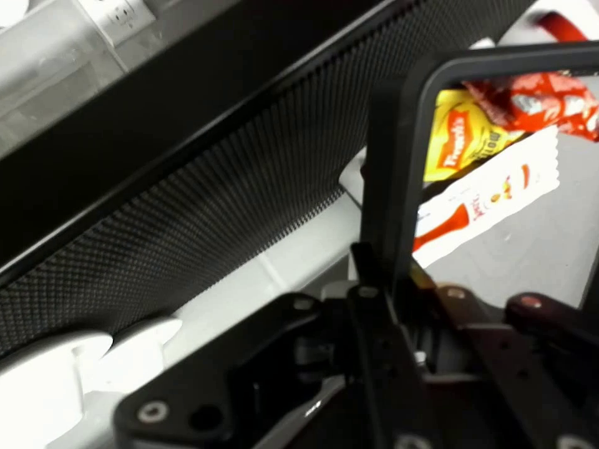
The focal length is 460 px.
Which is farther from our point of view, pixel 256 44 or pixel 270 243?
pixel 270 243

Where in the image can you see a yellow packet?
[448, 131]

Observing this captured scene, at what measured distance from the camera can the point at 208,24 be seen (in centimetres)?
23.1

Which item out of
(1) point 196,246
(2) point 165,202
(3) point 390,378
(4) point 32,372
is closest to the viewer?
(3) point 390,378

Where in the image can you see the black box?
[390,156]

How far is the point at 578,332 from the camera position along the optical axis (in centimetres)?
10.8

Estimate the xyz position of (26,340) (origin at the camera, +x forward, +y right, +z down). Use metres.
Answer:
(0.288, -0.173, 0.073)

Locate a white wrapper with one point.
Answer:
[491, 194]

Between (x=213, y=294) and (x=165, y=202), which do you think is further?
(x=213, y=294)

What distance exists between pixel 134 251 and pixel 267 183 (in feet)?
0.357

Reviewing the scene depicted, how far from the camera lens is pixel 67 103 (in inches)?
22.86

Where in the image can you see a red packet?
(558, 106)

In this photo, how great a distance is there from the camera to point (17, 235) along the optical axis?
0.212 m

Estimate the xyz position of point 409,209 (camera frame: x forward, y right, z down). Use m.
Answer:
(0.136, 0.032, -0.004)

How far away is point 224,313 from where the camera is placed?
52.2 centimetres

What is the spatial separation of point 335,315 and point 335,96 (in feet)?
0.649

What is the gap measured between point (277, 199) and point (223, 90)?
0.578ft

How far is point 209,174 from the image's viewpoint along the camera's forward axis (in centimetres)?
26.2

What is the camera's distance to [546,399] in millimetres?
79

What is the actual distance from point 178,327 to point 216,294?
58 millimetres

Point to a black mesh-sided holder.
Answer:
(155, 206)

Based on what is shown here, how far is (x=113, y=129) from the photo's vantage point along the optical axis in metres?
0.222
